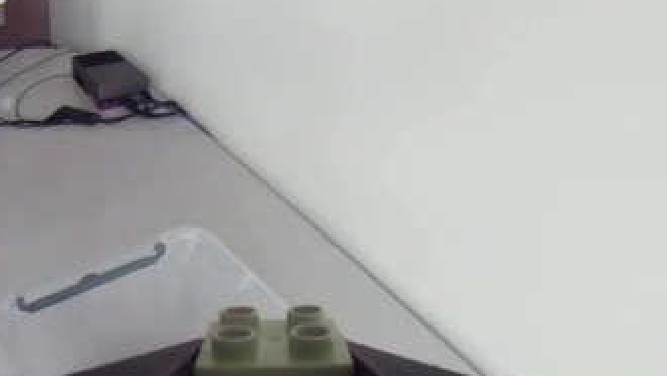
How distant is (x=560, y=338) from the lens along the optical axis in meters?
0.424

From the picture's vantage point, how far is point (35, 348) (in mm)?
262

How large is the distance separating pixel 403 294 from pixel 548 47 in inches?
13.92

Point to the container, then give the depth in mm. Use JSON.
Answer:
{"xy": [87, 284], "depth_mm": 287}

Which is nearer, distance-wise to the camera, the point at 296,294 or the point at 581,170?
the point at 581,170

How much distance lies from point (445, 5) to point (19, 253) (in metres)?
0.588

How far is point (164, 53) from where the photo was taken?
2.987 feet

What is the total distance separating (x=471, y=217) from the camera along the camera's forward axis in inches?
19.06

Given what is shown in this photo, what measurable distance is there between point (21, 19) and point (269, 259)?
6.247 ft

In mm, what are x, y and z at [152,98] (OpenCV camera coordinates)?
(-369, -193, 890)

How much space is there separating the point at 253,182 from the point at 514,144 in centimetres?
43.2

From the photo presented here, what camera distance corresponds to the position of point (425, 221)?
1.745 ft

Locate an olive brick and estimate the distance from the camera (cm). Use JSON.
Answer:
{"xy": [275, 374], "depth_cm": 8.2}

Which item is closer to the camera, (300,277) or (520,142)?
(520,142)

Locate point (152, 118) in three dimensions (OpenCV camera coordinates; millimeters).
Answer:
(-354, -144, 856)

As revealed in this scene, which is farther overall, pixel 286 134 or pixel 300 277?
pixel 286 134

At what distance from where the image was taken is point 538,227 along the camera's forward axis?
0.426 meters

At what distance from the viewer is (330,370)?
8.4cm

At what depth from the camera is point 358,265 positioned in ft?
2.064
